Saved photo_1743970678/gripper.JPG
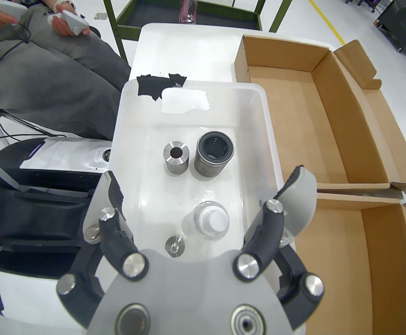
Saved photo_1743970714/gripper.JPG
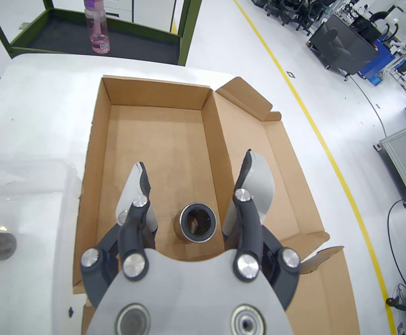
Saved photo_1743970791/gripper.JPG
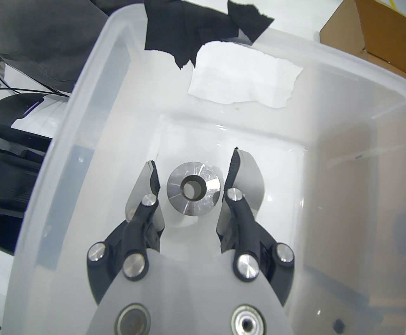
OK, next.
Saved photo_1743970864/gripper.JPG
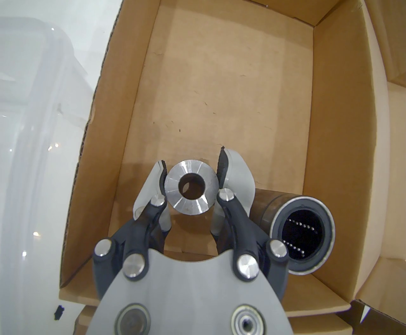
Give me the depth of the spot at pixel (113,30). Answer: 3.6 inches
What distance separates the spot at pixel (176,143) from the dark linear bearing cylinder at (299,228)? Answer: 5.1 inches
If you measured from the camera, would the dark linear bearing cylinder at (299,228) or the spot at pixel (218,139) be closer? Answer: The dark linear bearing cylinder at (299,228)
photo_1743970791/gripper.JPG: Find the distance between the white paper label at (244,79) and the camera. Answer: 4.1 inches
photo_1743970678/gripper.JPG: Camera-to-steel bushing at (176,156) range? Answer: 9.2 inches
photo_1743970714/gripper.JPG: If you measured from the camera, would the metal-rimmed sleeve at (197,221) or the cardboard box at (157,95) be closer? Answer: The metal-rimmed sleeve
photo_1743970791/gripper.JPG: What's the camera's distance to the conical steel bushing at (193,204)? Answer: 4.1 inches
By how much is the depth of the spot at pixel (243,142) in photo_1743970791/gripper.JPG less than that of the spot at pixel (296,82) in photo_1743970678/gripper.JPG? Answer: 7.3 inches
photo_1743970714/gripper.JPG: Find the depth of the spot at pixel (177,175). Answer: 11.4 inches
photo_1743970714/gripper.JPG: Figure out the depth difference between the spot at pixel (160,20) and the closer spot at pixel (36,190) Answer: 46.7 inches
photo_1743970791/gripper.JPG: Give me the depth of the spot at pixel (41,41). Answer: 10.6 inches
